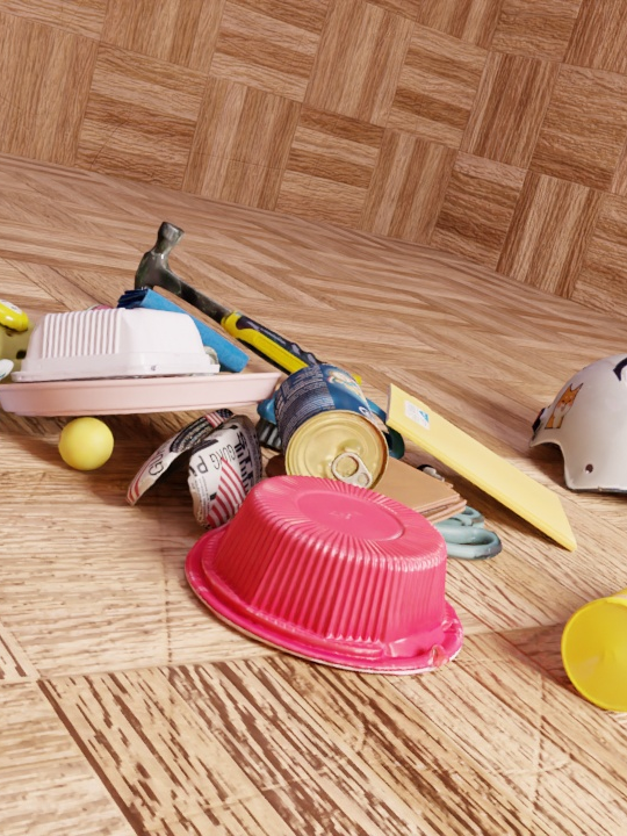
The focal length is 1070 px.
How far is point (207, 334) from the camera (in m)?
1.116
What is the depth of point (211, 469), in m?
0.779
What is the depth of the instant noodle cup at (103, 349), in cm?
95.3
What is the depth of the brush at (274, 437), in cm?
98.7
